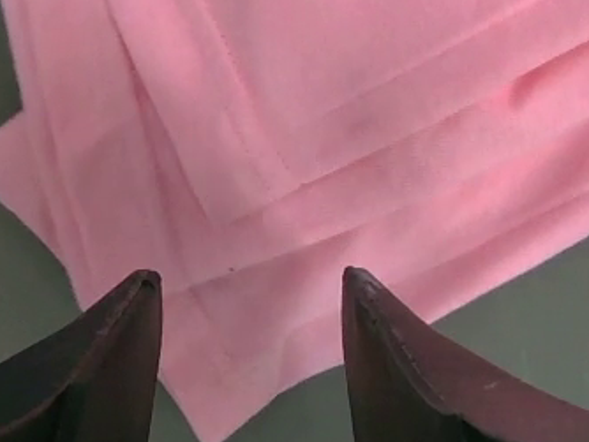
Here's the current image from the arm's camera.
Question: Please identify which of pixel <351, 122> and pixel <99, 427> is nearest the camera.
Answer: pixel <99, 427>

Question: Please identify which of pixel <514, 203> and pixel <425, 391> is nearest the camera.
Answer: pixel <425, 391>

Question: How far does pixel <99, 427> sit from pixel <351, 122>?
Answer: ~11.0 cm

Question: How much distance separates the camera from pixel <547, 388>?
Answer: ~19.7 cm

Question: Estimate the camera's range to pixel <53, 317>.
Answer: ~20.4 cm

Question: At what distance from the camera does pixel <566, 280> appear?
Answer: ~18.7 cm

